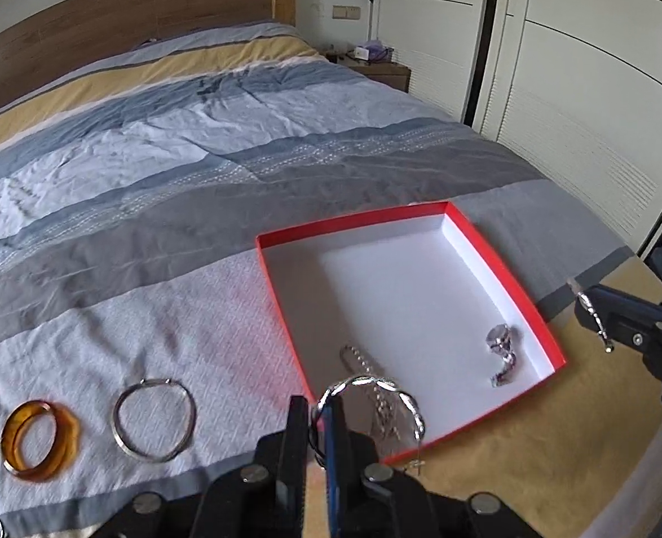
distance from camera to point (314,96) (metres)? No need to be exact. Depth: 0.76 metres.
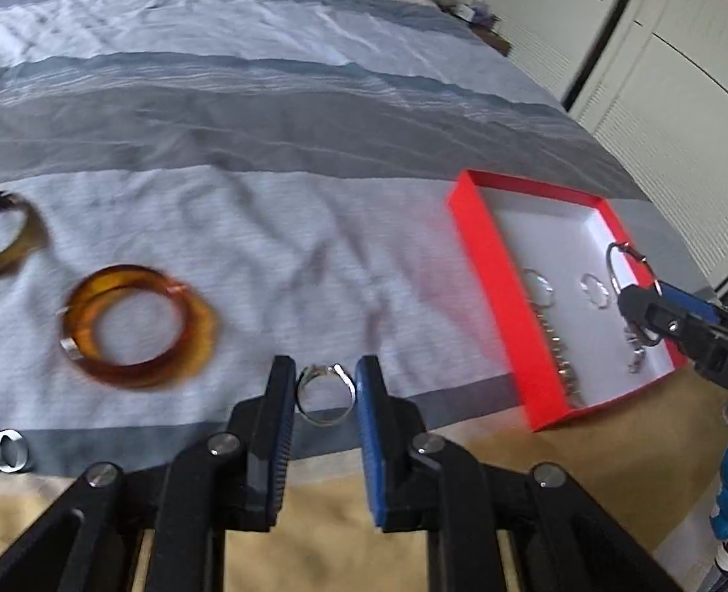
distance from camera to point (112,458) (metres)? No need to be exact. Depth: 0.15 metres.
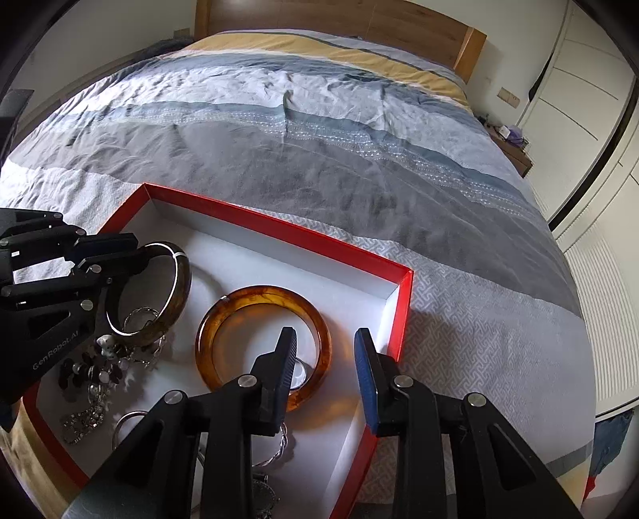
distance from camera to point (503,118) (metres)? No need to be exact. Depth: 1.10 metres.
